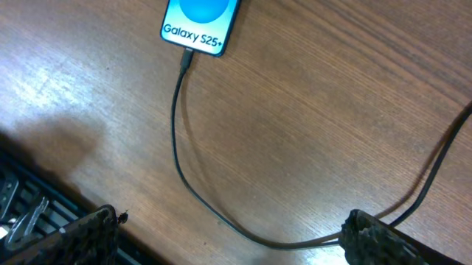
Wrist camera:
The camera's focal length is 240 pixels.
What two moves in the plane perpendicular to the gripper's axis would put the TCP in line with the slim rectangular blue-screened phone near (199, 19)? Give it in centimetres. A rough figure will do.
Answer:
Move the gripper 4 centimetres to the left and 7 centimetres up.
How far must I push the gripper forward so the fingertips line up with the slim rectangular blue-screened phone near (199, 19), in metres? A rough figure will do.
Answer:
About 0.20 metres.
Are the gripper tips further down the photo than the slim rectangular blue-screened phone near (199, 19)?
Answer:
Yes.
